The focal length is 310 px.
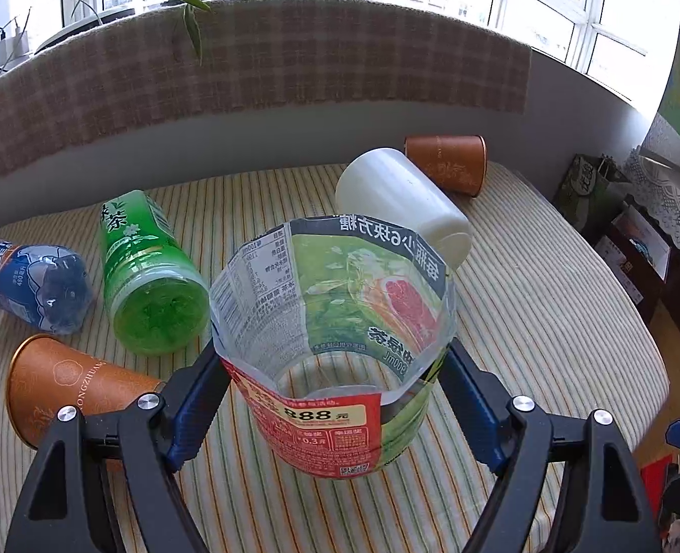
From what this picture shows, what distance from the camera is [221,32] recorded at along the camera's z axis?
0.736 ft

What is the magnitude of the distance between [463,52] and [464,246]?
308mm

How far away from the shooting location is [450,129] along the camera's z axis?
40.5 centimetres

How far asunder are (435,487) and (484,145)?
30.5 cm

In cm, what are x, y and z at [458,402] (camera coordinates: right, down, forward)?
(3.9, 4.2, 9.1)

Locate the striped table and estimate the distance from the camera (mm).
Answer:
(533, 302), 236 mm

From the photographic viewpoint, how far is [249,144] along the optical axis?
33.6 cm

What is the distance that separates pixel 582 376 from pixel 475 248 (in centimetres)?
15.7

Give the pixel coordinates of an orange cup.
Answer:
(66, 388)

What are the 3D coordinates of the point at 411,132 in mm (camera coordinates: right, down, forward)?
(102, -201, 393)

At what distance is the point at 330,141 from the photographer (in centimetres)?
36.8

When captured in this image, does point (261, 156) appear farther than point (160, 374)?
Yes

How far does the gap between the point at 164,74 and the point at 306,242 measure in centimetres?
28.8

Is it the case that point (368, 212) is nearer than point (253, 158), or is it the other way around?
point (368, 212)

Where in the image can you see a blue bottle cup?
(30, 287)

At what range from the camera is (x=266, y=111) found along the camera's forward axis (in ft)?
1.030

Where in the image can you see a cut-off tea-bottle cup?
[332, 333]

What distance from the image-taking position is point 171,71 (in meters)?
0.236

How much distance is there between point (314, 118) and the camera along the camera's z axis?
33.9 centimetres

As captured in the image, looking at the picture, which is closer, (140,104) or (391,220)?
(391,220)

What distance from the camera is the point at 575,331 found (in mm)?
217

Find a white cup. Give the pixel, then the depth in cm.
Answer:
[402, 206], 19.6 cm

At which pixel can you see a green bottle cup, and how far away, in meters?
[145,271], 0.140 meters
